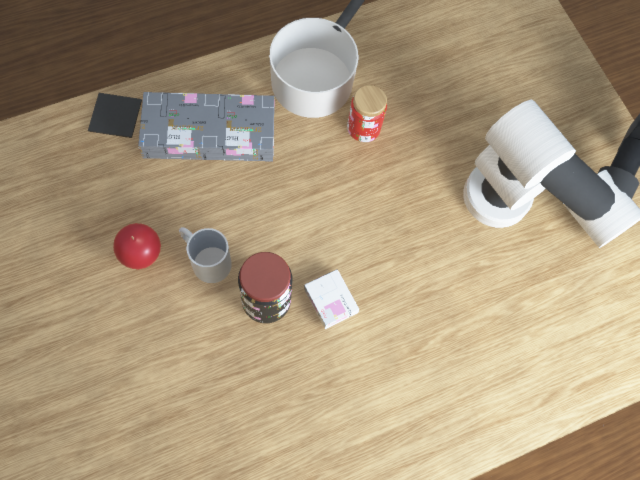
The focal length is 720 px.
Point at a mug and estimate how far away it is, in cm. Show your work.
Position in the image: (208, 253)
Edge pixels: (200, 230), (219, 281)
Size in the image = √((219 - 200)² + (281 - 230)²) = 54 px
Physical size ≈ 10.2 cm
Depth = focal length × physical size / size in the image = 720 × 10.2 / 54 = 136.0 cm
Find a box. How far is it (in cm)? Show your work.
Position in the image: (207, 126)
Edge pixels: (140, 125), (273, 128)
Size in the image = √((273 - 140)² + (128 - 125)²) = 133 px
Physical size ≈ 24.9 cm
Depth = focal length × physical size / size in the image = 720 × 24.9 / 133 = 134.8 cm
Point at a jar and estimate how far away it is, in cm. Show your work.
Position in the image: (367, 113)
Edge pixels: (350, 109), (383, 117)
Size in the image = √((383 - 350)² + (117 - 109)²) = 34 px
Physical size ≈ 6.3 cm
Depth = focal length × physical size / size in the image = 720 × 6.3 / 34 = 133.4 cm
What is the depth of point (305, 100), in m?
1.376
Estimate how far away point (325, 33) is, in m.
1.440
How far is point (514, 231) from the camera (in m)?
1.377
